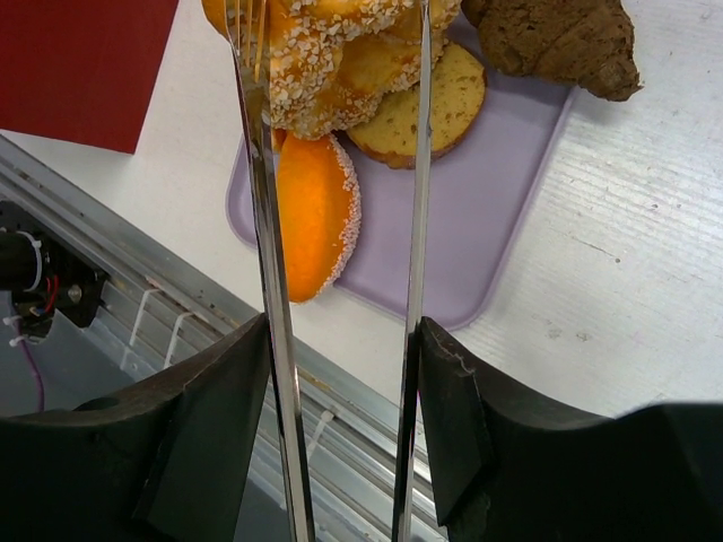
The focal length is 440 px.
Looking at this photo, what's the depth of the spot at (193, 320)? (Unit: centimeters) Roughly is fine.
Close to 41 centimeters.
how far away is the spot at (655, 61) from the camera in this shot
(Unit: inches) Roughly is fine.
About 9 inches.
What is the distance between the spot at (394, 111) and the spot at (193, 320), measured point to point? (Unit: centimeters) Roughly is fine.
Somewhere around 26 centimeters.
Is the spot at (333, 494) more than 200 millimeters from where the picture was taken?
yes
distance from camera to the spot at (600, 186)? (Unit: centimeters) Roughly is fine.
It's about 25 centimeters away.
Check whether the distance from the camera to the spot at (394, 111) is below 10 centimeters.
no
